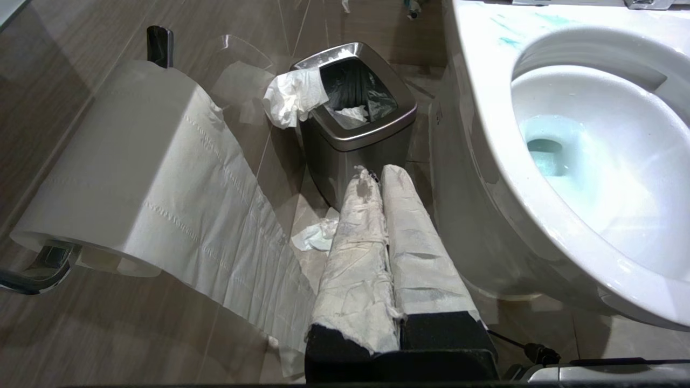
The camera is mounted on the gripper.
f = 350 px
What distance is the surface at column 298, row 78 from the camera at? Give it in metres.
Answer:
Around 0.601 m.
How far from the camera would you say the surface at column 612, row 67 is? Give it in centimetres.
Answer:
Estimated at 53.7 cm.
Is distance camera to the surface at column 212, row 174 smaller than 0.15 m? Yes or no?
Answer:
No
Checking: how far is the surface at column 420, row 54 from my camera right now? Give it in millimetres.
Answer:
Estimated at 1020 mm.
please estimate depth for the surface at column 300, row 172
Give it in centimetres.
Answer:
The depth is 83.0 cm.
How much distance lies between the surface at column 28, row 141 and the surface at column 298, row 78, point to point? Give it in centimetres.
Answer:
Estimated: 45.0 cm.
